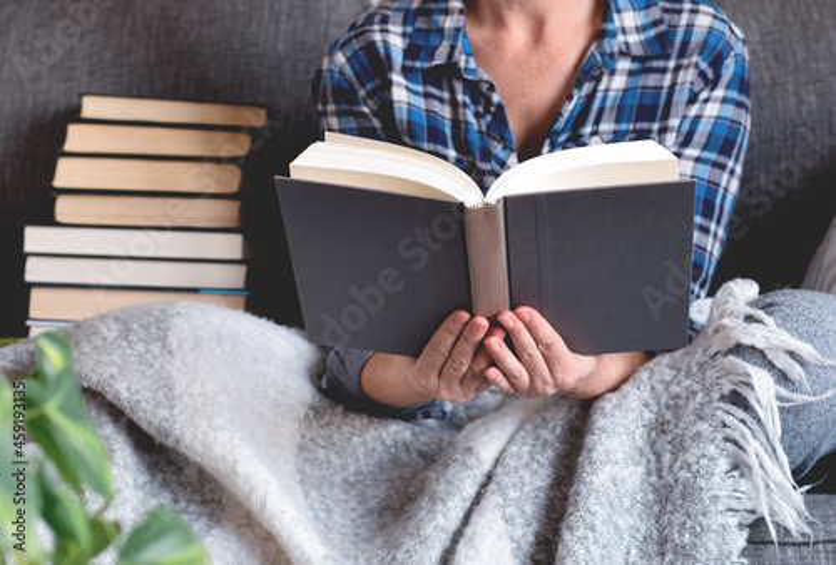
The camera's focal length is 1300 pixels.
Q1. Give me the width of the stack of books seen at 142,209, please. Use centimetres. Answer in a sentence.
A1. For the stack of books seen at 142,209, the width is 25.6 centimeters.

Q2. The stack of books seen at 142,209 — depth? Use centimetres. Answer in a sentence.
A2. The z-distance from the camera to the stack of books seen at 142,209 is 135.1 centimeters.

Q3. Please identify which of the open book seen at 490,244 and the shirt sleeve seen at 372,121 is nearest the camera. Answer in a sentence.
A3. When the open book seen at 490,244 and the shirt sleeve seen at 372,121 are compared by distance to the camera, the closer is the open book.

